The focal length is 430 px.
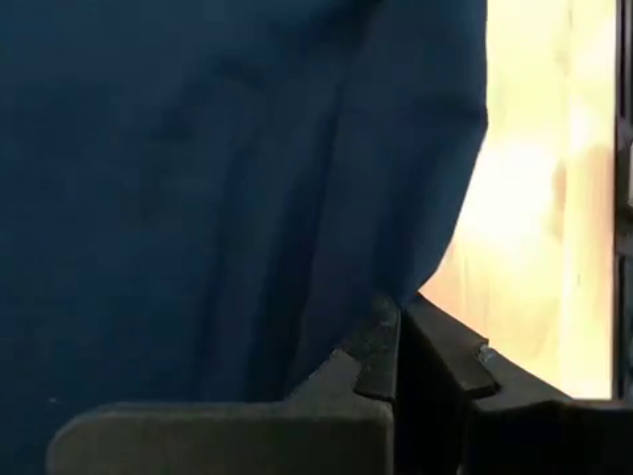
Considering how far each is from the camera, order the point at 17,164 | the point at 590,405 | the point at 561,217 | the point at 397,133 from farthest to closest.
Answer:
the point at 561,217, the point at 397,133, the point at 17,164, the point at 590,405

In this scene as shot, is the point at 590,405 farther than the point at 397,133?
No

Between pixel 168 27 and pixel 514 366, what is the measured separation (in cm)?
11.5

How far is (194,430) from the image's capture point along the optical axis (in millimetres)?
37

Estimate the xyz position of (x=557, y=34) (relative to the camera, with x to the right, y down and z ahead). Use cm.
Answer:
(12.7, -10.7, 21.4)

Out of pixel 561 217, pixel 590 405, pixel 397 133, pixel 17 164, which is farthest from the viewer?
pixel 561 217

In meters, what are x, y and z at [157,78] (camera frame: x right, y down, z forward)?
(-0.040, -0.041, 0.113)

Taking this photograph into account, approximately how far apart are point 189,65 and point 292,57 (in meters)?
0.031

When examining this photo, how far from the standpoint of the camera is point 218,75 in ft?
0.396

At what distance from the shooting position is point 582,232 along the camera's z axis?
0.656 ft

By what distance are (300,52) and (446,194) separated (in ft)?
0.205

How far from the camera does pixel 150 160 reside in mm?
110

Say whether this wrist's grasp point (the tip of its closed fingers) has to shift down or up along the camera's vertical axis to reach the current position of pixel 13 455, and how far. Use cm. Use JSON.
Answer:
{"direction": "down", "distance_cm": 2.4}

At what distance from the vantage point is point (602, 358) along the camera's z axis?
0.193 meters

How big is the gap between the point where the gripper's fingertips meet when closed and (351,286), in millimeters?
14

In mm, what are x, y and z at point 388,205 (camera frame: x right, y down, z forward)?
(21, -9, 121)

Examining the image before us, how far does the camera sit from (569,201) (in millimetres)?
198

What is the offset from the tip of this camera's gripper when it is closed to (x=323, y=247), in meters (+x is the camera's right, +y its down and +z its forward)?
(-0.018, -0.018, 0.013)

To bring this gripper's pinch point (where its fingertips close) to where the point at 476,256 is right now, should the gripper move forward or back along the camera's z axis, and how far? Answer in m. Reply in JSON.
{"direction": "forward", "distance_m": 0.055}

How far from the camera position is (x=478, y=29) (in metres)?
0.135

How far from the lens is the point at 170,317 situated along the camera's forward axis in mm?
108

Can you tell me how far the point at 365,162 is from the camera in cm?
12.6

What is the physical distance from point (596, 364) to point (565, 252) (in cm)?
5.6

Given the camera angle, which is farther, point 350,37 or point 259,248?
point 350,37

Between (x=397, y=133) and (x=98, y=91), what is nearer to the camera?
(x=98, y=91)

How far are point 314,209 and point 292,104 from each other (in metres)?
0.032

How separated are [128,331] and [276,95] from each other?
0.076 meters
